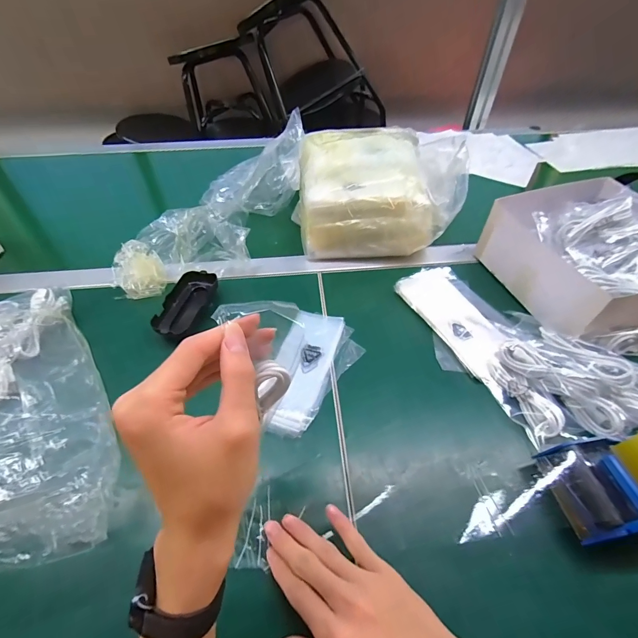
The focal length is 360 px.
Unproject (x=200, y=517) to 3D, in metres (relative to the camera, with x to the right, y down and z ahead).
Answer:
(-0.062, 0.105, 0.188)

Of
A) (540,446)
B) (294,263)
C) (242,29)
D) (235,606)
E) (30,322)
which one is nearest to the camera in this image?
(235,606)

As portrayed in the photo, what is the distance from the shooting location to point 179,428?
18.2 centimetres

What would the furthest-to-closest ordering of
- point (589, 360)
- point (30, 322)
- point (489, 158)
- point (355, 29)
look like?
point (355, 29) > point (489, 158) > point (30, 322) > point (589, 360)

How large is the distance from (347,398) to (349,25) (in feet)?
5.267

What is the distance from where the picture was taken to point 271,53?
4.403 ft

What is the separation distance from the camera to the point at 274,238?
1.957 ft

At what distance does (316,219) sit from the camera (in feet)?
1.627

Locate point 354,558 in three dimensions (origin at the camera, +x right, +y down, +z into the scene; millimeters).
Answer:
(28, 192, 286)

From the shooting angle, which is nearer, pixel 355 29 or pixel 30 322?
pixel 30 322

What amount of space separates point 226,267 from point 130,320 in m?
0.150

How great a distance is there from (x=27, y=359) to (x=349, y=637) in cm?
44.6

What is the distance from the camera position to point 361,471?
357 millimetres

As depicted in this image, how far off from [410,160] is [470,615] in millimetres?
512

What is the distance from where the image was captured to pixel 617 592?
29.2cm

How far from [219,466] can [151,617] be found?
9.0cm

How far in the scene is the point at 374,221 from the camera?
1.659 ft

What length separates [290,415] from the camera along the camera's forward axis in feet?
1.265

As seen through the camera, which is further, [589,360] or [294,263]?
[294,263]

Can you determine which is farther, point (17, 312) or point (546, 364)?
point (17, 312)

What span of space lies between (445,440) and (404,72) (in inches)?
61.88

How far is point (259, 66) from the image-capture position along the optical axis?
1.326 meters

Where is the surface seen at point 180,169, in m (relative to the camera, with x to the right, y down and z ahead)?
(-0.353, -0.380, 0.906)
